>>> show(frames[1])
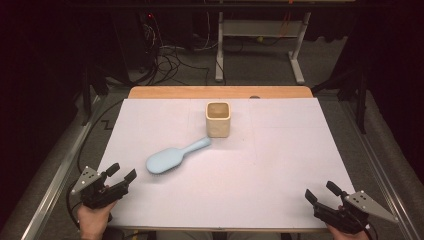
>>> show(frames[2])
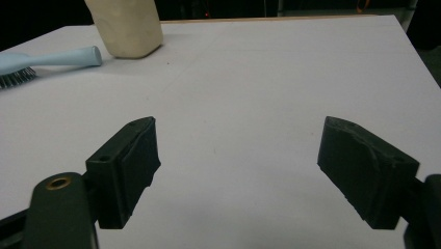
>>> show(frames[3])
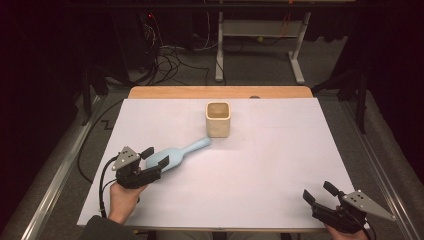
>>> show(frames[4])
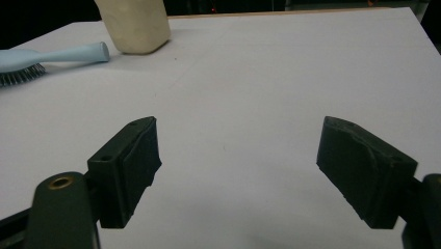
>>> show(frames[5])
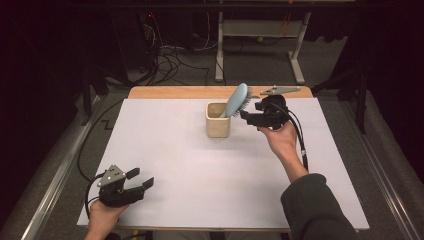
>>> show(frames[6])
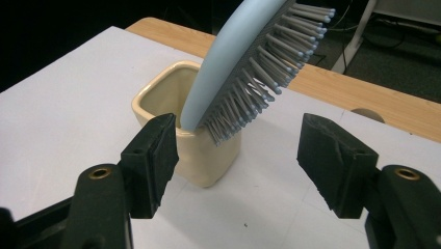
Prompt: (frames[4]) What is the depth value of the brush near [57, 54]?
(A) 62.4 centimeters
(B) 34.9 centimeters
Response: (B) 34.9 centimeters

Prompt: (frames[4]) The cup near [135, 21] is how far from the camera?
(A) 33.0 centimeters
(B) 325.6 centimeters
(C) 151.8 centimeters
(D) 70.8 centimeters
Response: (A) 33.0 centimeters

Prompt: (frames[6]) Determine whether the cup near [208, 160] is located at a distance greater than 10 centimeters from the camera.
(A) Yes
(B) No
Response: (A) Yes

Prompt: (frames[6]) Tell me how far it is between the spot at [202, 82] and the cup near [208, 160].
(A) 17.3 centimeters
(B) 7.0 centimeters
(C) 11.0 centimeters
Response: (C) 11.0 centimeters

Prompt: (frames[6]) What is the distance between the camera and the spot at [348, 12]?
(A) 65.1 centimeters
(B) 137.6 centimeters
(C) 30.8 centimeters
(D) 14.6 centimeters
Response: (B) 137.6 centimeters

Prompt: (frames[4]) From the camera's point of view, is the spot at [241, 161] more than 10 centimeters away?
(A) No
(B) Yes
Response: (B) Yes

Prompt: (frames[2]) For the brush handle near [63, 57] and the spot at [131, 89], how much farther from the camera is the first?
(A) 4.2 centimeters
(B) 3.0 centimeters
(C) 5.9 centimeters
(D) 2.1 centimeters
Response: (C) 5.9 centimeters

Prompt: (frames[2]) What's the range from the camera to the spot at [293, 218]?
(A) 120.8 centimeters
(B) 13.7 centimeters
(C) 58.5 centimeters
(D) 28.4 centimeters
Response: (B) 13.7 centimeters

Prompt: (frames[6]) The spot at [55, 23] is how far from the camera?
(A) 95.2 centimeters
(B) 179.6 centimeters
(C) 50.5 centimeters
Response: (A) 95.2 centimeters

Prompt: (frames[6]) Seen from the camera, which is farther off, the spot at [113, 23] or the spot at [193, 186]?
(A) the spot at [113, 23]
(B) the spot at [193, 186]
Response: (A) the spot at [113, 23]

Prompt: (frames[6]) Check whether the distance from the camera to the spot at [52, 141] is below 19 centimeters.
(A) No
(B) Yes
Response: (A) No

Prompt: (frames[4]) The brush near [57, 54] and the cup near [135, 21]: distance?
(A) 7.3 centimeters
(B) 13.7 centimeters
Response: (B) 13.7 centimeters

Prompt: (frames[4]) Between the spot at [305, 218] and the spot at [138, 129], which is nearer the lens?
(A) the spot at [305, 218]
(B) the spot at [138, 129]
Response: (B) the spot at [138, 129]

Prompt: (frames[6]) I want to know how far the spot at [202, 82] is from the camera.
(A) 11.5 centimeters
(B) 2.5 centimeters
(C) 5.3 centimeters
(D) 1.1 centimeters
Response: (A) 11.5 centimeters

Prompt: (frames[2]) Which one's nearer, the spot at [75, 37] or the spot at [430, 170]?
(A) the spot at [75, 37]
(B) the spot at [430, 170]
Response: (B) the spot at [430, 170]

